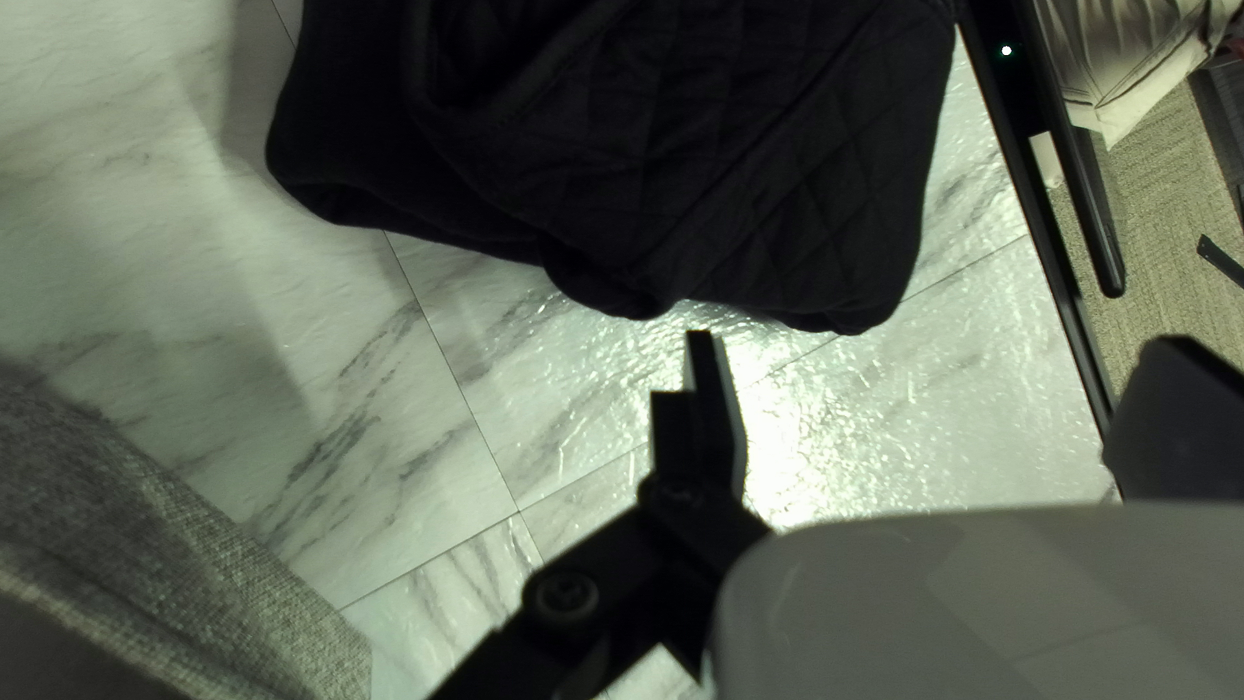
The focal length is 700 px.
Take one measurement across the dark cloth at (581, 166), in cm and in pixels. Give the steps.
Real span: about 23.0 cm
Edges: (269, 166), (928, 166)
Apparent span = 928 - 269 = 659 px
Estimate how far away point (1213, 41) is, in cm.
91.1
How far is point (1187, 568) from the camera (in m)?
0.070
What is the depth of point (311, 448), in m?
0.257
